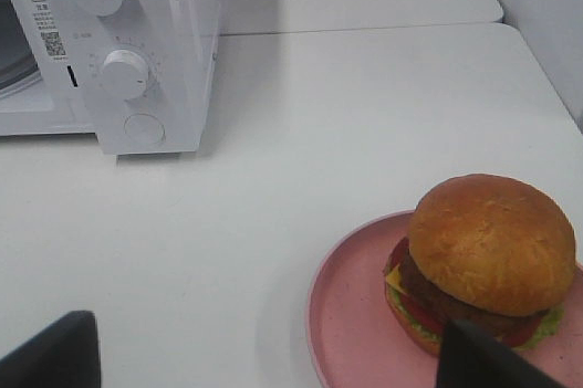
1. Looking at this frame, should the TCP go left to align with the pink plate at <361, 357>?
no
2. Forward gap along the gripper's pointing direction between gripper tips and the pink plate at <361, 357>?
20.4 centimetres
